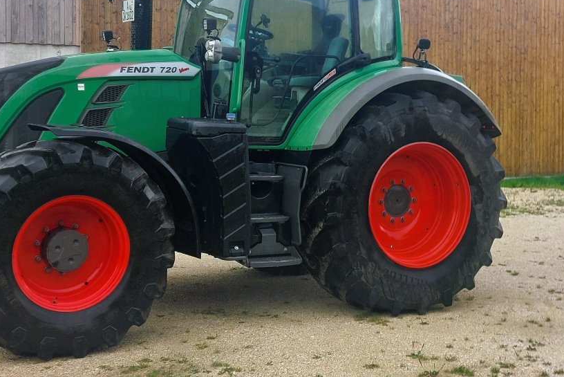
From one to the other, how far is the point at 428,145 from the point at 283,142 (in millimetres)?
1031

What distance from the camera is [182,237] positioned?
5.42m

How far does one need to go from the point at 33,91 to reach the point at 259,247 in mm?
1706

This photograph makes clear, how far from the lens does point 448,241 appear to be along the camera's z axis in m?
6.27

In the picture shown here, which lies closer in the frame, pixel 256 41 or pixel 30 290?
pixel 30 290

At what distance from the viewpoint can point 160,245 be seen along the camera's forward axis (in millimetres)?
4949

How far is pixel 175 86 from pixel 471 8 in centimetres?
1052

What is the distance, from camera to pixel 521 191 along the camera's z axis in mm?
13917

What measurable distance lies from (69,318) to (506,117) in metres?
12.0

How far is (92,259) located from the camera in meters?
4.96

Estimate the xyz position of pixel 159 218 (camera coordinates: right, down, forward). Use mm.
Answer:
(-692, 166, 4922)

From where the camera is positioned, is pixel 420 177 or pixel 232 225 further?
pixel 420 177

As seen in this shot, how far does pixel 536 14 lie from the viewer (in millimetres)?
15695

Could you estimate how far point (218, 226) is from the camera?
17.4 feet

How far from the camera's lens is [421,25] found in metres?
14.5

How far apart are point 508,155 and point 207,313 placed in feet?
34.9

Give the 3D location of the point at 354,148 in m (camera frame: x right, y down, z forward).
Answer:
(0.47, -0.26, 5.74)

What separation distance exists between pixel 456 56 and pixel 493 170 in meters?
9.04

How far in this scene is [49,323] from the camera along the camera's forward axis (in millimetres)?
4692

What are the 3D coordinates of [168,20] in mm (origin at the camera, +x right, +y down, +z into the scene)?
(-1641, -2422, 12438)

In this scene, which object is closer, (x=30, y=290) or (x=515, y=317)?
(x=30, y=290)
